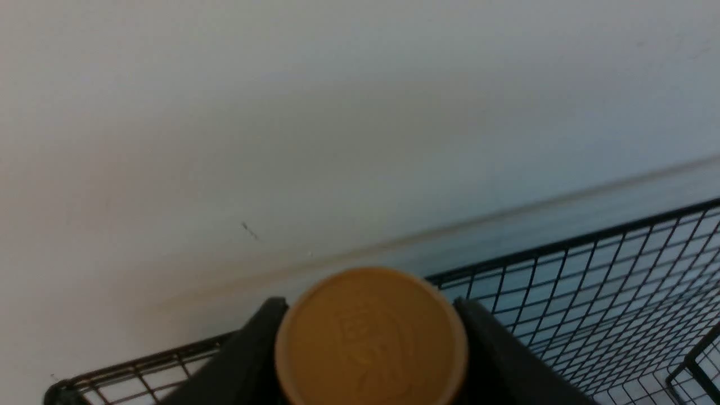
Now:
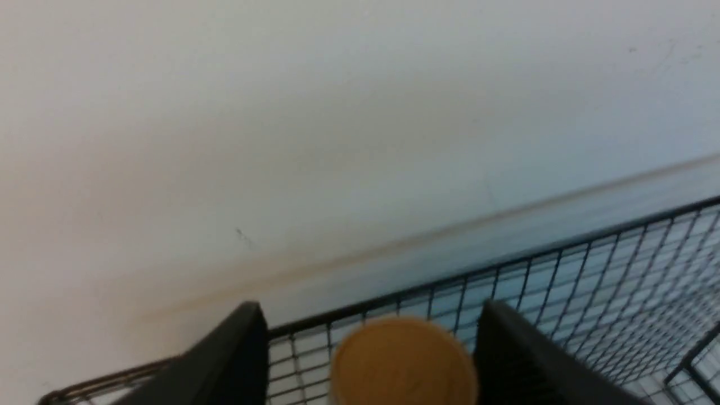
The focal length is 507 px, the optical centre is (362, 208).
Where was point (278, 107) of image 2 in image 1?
[285, 103]
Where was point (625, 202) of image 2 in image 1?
[629, 202]
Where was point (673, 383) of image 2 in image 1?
[674, 382]
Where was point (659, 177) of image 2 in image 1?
[663, 177]
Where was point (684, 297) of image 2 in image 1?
[687, 297]
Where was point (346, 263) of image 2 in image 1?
[350, 258]
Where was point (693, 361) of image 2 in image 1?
[697, 359]
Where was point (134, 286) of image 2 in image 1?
[141, 278]
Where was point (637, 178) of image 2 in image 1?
[641, 178]
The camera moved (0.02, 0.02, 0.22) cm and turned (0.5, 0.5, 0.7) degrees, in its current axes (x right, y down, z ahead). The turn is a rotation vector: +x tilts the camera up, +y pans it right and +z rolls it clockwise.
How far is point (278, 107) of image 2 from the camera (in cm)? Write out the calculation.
Match in image 1: (285, 103)
Lens distortion: small
Corrected for the turn = (285, 103) rotated by (-0.5, -0.5, -0.7) degrees = (279, 108)
Shift in x = 279 - 278 = 1 px, too small to triangulate
Depth ~ 16.9 cm
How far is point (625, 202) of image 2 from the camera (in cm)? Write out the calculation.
Match in image 1: (629, 202)
Lens distortion: small
Corrected for the turn = (629, 202) rotated by (-0.5, -0.5, -0.7) degrees = (623, 203)
Shift in x = 623 - 625 = -2 px, too small to triangulate
Depth ~ 29.1 cm
